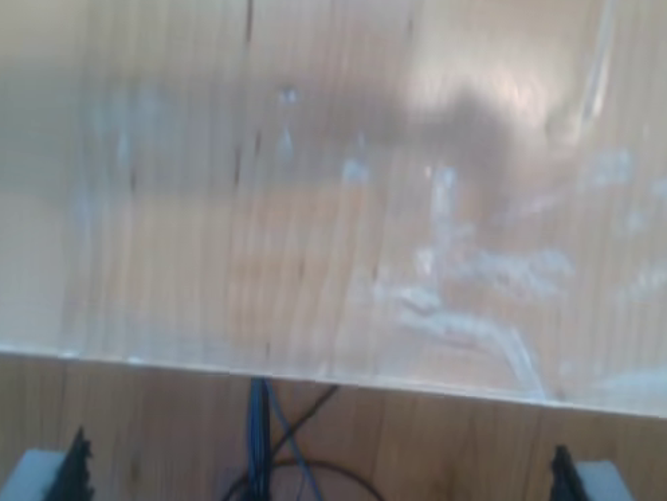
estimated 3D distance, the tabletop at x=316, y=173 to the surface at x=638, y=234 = 8.9 centimeters.
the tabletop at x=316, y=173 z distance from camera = 21.5 centimeters.
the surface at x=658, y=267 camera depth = 22.6 centimeters.
